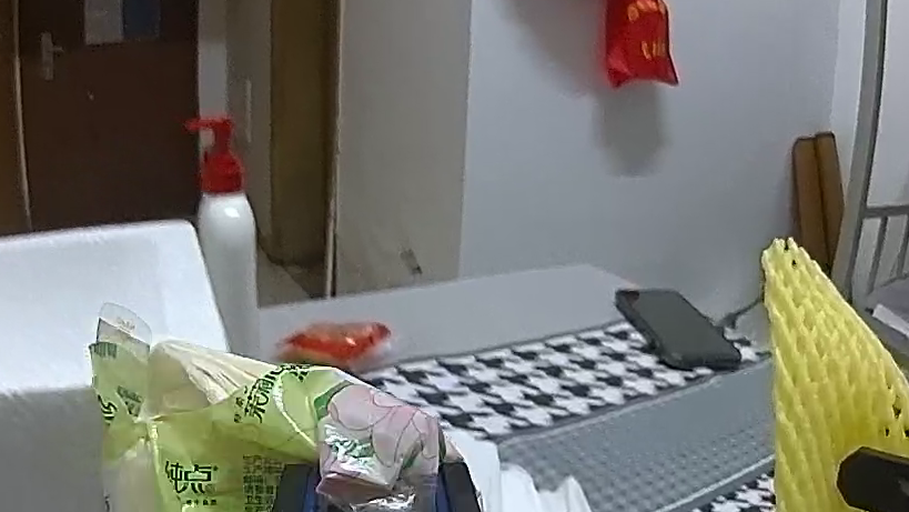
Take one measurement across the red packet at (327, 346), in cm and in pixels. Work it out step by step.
Actual span ≈ 8.7 cm
Edges: (277, 348), (385, 345)
Span in pixels = √((385 - 277)² + (348 - 345)²) = 108 px
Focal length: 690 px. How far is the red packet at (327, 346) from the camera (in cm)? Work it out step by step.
Depth = focal length × actual span / span in pixels = 690 × 8.7 / 108 = 55.6 cm
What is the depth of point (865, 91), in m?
1.14
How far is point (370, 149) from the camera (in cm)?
203.0
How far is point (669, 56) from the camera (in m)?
1.57
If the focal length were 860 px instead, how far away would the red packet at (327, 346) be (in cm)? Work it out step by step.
Depth = focal length × actual span / span in pixels = 860 × 8.7 / 108 = 69.3 cm
